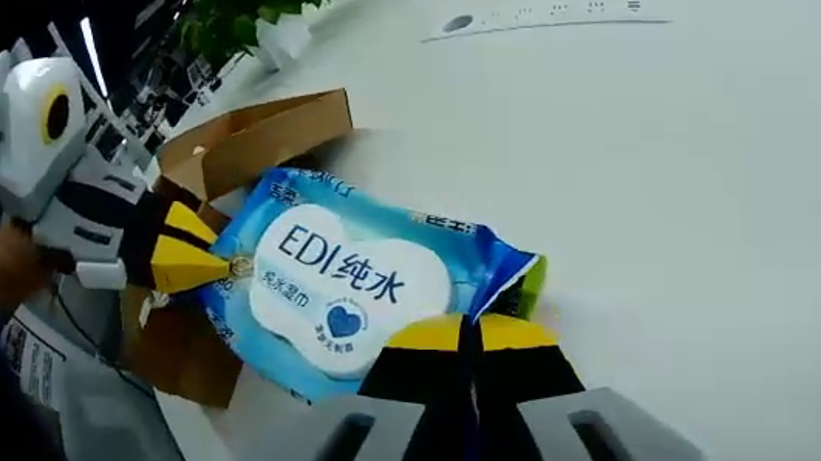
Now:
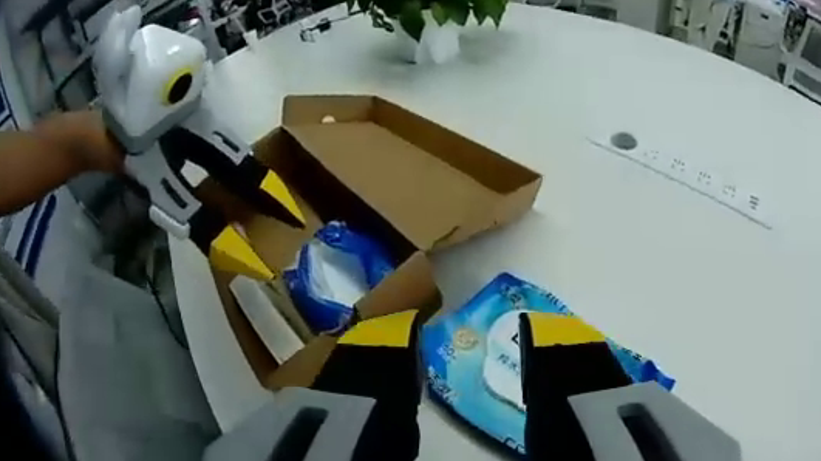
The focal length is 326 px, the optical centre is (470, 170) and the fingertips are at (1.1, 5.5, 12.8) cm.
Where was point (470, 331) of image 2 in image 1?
[246, 256]
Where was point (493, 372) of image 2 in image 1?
[258, 295]
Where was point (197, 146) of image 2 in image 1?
[95, 193]
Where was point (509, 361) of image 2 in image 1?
[275, 278]
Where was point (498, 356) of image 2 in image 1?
[264, 275]
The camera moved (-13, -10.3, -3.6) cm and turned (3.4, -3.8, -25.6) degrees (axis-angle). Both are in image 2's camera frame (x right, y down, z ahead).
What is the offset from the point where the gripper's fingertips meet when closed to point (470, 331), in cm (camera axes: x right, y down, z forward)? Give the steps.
In image 1: (246, 256)
Lens distortion: too large to triangulate
Depth by eye ≈ 21.6 cm
Right of the camera ≈ 0.0 cm
Down from the camera ≈ 11.7 cm
Offset = (right, down, depth) − fingertips = (0.0, 11.7, 21.6) − (1.1, 5.5, 12.8) = (-1.1, 6.2, 8.8) cm
Between the fingers? no
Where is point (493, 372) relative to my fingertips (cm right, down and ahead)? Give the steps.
In image 1: (258, 295)
Lens distortion: too large to triangulate
Depth by eye ≈ 18.7 cm
Right of the camera ≈ 1.6 cm
Down from the camera ≈ 13.4 cm
Offset = (right, down, depth) − fingertips = (1.6, 13.4, 18.7) − (1.1, 5.5, 12.8) = (0.5, 7.9, 5.9) cm
Between the fingers? no
